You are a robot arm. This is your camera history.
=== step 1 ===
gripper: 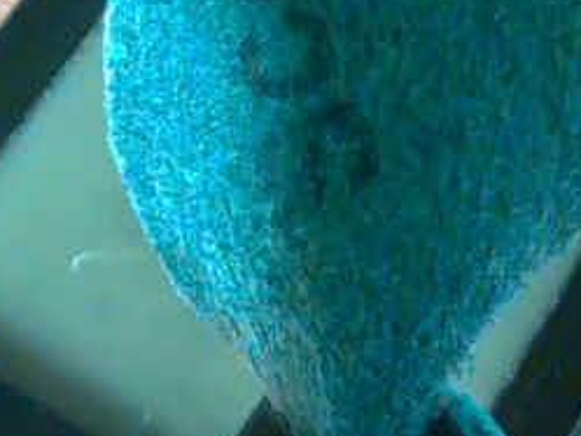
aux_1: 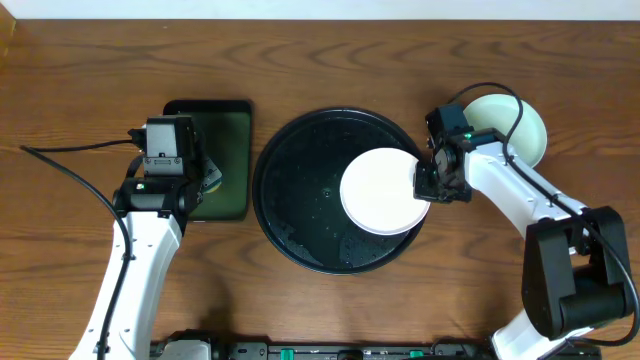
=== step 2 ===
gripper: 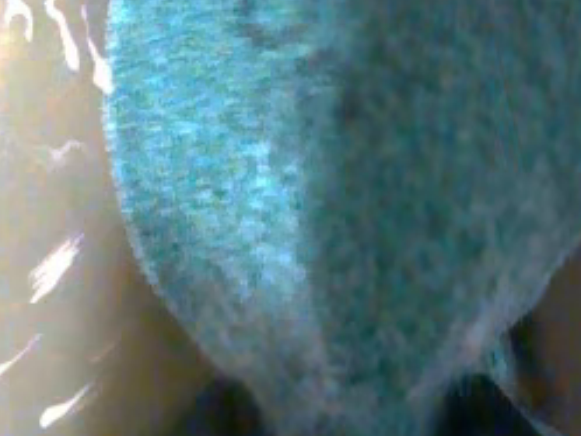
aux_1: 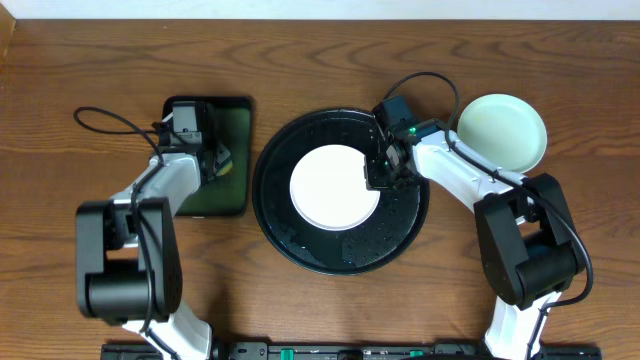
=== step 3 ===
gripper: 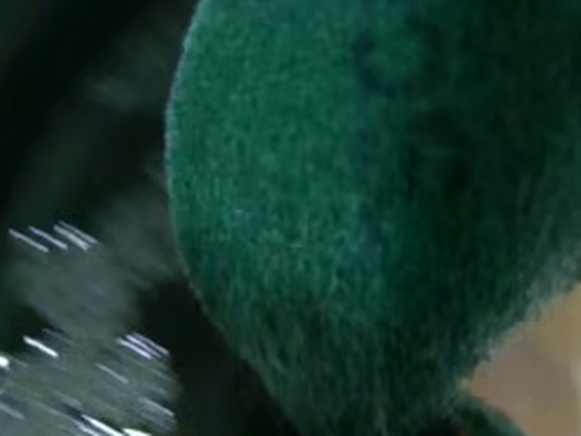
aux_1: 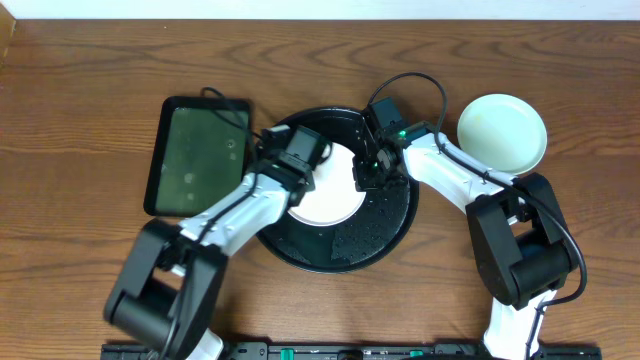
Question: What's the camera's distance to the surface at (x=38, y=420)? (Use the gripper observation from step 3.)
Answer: Around 13.2 centimeters.

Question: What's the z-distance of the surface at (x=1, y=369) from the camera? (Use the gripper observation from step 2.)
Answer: It's roughly 10.3 centimeters from the lens.

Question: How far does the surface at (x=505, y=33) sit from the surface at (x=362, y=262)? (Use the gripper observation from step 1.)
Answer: They're about 2.4 centimeters apart.

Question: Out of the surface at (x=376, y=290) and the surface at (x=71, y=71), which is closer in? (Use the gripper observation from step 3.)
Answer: The surface at (x=376, y=290), it seems.

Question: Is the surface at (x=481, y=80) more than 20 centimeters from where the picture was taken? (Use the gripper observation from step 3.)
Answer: No

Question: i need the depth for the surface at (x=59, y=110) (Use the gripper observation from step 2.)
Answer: 10.0 centimeters from the camera.

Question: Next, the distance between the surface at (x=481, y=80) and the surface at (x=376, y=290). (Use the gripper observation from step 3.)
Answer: Estimated: 2.3 centimeters.

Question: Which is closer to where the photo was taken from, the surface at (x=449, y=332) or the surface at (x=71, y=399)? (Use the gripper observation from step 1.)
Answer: Closer: the surface at (x=449, y=332)

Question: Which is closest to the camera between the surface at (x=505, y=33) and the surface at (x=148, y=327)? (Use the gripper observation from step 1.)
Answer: The nearer one is the surface at (x=505, y=33).

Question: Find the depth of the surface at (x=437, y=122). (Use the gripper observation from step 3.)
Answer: It's roughly 7.2 centimeters from the lens.

